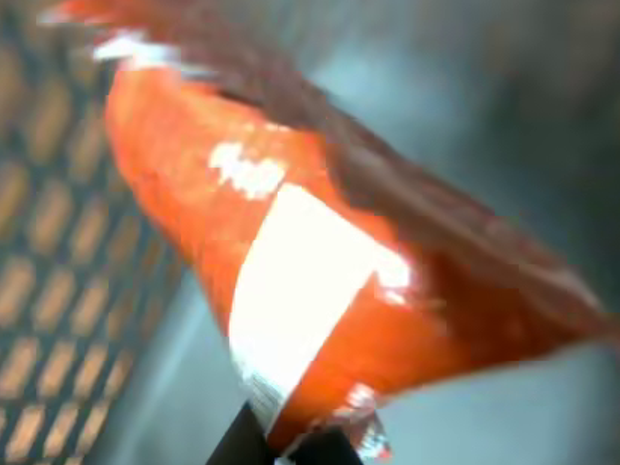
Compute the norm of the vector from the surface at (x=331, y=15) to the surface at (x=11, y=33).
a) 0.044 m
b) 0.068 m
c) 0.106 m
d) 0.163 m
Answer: d)
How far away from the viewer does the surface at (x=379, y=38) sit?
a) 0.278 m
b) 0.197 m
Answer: a)
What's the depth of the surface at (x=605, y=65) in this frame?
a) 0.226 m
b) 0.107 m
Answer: a)
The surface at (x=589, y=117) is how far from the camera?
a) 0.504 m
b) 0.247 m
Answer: b)
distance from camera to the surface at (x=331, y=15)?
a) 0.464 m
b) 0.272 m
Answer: b)
